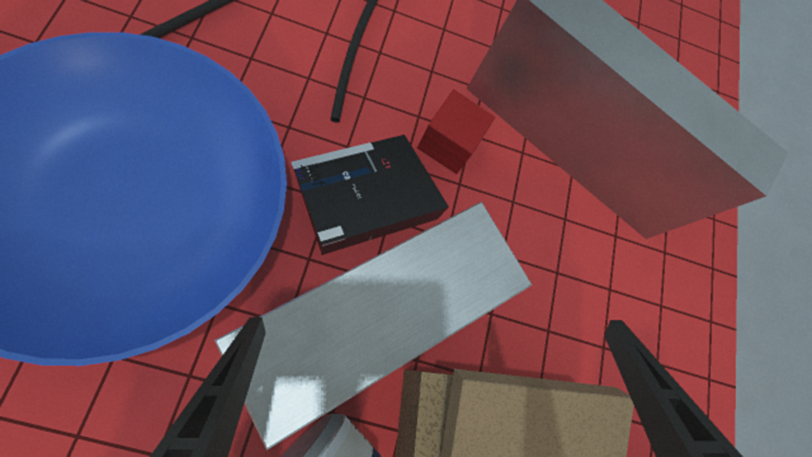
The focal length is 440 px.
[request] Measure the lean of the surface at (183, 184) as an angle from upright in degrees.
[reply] 90
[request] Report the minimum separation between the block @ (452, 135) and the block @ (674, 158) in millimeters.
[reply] 28
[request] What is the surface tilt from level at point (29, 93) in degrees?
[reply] 45
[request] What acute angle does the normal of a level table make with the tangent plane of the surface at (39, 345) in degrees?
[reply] 35
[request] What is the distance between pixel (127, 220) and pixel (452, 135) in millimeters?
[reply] 202
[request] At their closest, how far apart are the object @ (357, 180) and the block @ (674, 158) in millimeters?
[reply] 65
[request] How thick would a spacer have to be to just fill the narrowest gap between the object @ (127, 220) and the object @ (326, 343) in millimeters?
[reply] 17
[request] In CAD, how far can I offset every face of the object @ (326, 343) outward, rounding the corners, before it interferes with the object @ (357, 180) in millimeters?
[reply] 15
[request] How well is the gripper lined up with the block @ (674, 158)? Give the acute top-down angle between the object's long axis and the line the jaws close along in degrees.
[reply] 39
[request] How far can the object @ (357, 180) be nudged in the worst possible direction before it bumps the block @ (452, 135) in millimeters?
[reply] 5
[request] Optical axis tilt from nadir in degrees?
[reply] 20
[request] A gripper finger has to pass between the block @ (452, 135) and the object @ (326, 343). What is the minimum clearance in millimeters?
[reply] 53
